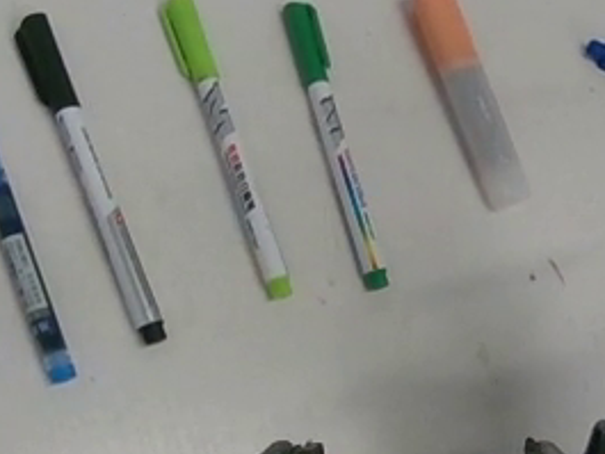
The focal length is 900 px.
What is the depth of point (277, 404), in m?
0.38
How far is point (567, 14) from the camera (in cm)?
50.9
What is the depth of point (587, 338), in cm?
46.1
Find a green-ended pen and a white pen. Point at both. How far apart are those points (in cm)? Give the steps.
Green-ended pen: pixel (304, 28), depth ≈ 41.2 cm
White pen: pixel (35, 35), depth ≈ 35.4 cm
Offset in the image plane ≈ 10.3 cm
Depth offset = 41.2 − 35.4 = 5.8 cm
Straight-line distance = √(offset in the image plane² + depth offset²) = √(10.3² + 5.8²) = 11.8 cm
